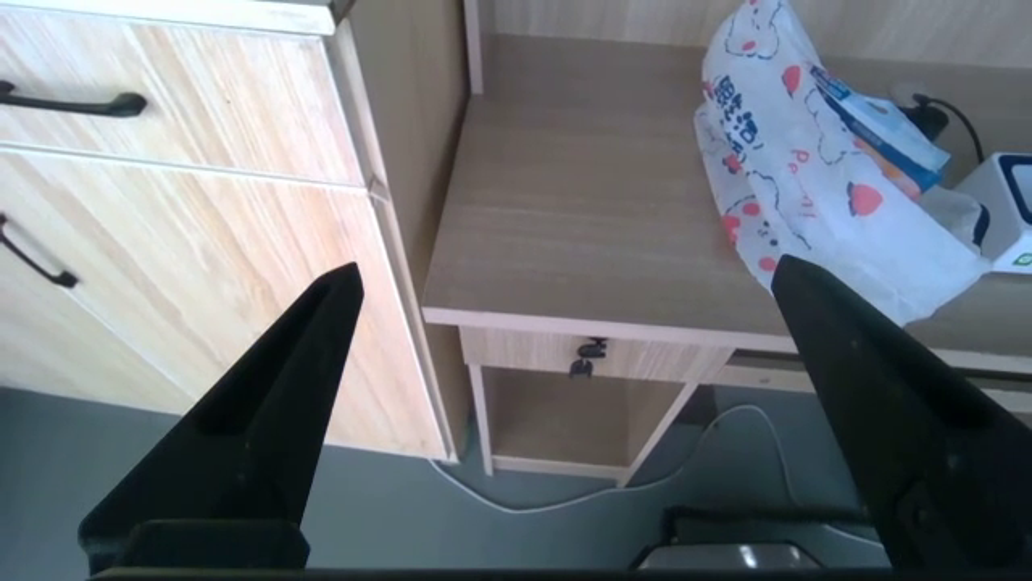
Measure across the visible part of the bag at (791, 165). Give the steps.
Actual size ≈ 34.5 cm
Opposite edges: (706, 54), (910, 321)
Apparent size = √((910 − 706)² + (321 − 54)²) = 336 px
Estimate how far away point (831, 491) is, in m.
1.101
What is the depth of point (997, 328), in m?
0.510
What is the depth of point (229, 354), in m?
0.759
